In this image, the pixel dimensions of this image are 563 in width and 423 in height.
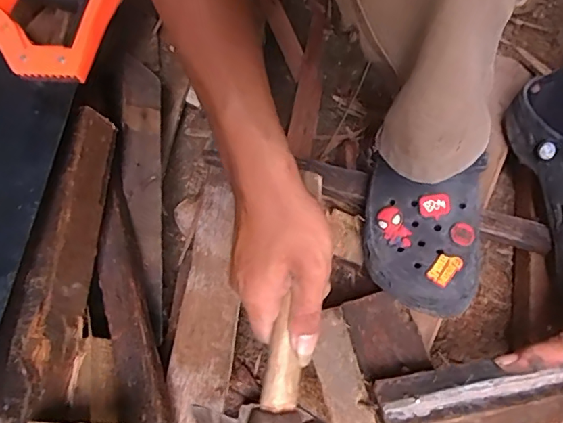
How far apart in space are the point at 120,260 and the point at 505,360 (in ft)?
1.087

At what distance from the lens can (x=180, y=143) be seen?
604 mm

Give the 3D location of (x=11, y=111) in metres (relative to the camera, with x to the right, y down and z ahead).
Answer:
(-0.229, -0.084, 0.420)

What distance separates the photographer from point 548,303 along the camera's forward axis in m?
0.456

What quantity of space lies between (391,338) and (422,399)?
0.245 ft

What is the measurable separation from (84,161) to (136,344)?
160mm

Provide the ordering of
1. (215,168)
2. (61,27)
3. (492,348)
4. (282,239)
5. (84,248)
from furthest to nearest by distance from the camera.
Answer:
(215,168) > (492,348) > (61,27) > (84,248) > (282,239)

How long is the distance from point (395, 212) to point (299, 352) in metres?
0.188

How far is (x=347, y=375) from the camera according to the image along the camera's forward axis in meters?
0.430

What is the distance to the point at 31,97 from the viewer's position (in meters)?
0.422

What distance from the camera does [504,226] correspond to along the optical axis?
1.613 ft

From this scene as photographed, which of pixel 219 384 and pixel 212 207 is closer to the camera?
pixel 219 384

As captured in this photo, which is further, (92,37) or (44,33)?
(44,33)

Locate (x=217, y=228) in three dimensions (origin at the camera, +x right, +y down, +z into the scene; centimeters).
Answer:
(-6.8, 1.9, 52.2)

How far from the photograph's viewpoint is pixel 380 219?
471mm

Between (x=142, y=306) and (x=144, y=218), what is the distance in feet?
0.322

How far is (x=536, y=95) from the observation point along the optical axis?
1.663 ft

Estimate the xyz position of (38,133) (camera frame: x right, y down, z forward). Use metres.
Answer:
(-0.199, -0.062, 0.404)

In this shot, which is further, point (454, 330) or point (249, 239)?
point (454, 330)

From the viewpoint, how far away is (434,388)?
0.389 meters

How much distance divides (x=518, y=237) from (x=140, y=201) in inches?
14.64

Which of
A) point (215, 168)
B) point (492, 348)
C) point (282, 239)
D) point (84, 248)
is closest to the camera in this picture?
point (282, 239)

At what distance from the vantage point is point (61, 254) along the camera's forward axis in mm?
384
